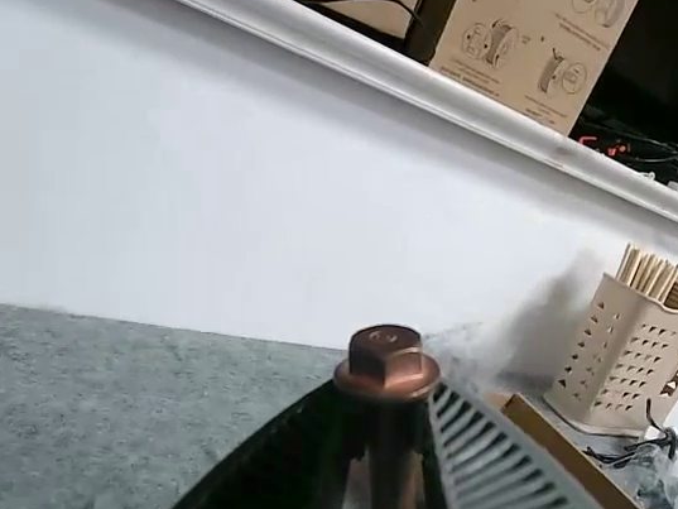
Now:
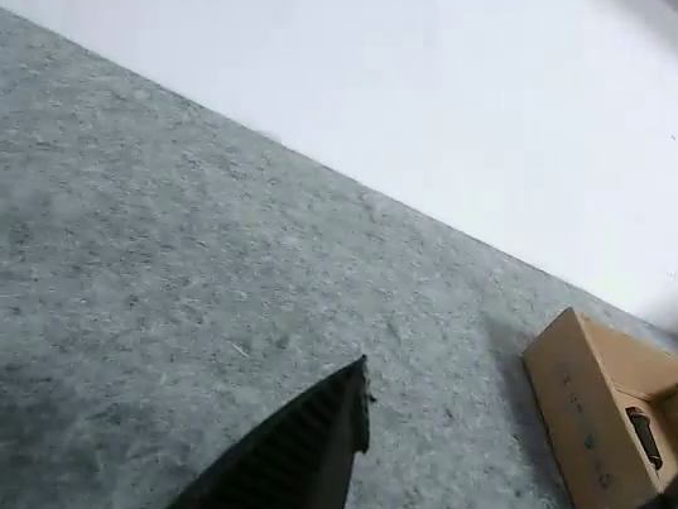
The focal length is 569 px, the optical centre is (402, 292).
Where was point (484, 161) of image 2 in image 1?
[275, 273]
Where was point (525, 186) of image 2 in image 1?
[321, 284]
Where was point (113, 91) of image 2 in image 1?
out of view
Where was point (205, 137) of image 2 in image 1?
out of view
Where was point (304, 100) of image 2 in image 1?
[79, 267]
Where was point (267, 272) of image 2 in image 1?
[63, 443]
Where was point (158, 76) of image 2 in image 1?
out of view
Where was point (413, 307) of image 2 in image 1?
[233, 427]
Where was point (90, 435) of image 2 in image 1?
out of view
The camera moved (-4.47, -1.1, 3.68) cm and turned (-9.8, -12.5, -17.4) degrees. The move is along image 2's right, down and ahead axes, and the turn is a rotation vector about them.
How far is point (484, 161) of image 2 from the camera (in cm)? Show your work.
In image 1: (275, 273)
Lens distortion: small
Without the rotation = (275, 273) rotated by (9.8, 12.5, 17.4) degrees = (424, 158)
Disparity in x = 424 - 484 = -60 px
Pixels from centre = 424 - 402 = 22 px
Depth = (focal length × move right - pixels from centre × move ahead) / disparity = (569 × (-4.47) - 22 × 3.68) / (-60) = (-2543.43 - 80.96) / (-60) = -2624.39 / (-60) = 43.7 cm
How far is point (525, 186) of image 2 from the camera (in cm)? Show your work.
In image 1: (321, 284)
Lens distortion: small
Without the rotation = (321, 284) rotated by (9.8, 12.5, 17.4) degrees = (465, 181)
Disparity in x = 465 - 525 = -60 px
Pixels from centre = 465 - 402 = 63 px
Depth = (focal length × move right - pixels from centre × move ahead) / disparity = (569 × (-4.47) - 63 × 3.68) / (-60) = (-2543.43 - 231.84) / (-60) = -2775.27 / (-60) = 46.3 cm
